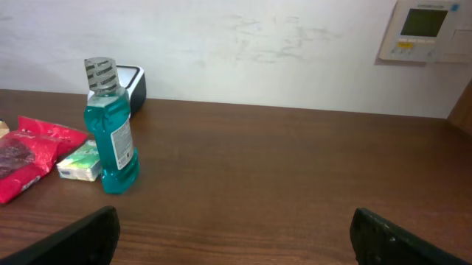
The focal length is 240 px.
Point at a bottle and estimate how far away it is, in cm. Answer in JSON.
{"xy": [107, 114], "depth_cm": 27.3}
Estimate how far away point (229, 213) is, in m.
0.312
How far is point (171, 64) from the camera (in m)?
0.591
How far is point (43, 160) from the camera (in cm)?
35.0
